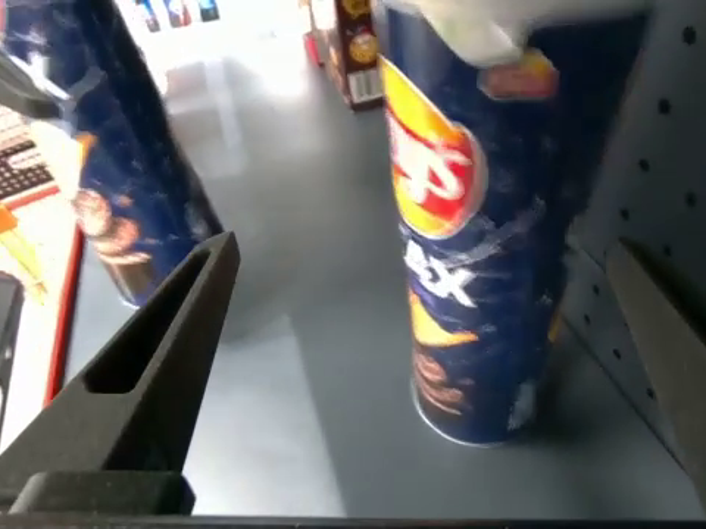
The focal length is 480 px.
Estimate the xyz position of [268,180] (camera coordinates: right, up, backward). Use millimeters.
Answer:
(-71, 72, -417)

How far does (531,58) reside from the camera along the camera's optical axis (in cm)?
9.5

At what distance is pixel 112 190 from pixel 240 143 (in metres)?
0.232

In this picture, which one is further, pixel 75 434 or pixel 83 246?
pixel 83 246

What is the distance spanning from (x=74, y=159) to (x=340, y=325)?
0.163 metres

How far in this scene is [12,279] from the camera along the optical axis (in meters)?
0.558

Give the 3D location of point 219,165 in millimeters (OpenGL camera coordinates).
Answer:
(-119, 89, -442)

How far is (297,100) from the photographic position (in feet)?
1.651

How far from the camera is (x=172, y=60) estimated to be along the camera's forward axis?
0.620 meters

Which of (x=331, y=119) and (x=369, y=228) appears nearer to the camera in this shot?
(x=369, y=228)

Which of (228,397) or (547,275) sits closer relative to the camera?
(547,275)

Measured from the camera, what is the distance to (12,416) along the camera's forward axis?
0.480 metres

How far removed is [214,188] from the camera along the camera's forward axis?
1.373ft

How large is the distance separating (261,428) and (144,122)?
6.50 inches

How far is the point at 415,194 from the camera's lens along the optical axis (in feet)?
0.437

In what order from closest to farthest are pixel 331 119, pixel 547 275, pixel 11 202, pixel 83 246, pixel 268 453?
pixel 547 275 < pixel 268 453 < pixel 83 246 < pixel 331 119 < pixel 11 202

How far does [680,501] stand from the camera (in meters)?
0.204

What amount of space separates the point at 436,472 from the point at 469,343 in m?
0.097

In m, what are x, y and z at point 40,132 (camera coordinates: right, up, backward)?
(-0.139, 0.059, -0.225)

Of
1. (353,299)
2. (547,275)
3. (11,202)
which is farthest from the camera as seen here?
(11,202)

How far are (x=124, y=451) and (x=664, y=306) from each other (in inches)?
3.93

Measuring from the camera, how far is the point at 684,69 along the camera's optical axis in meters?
0.152

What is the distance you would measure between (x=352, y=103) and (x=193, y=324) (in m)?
0.399
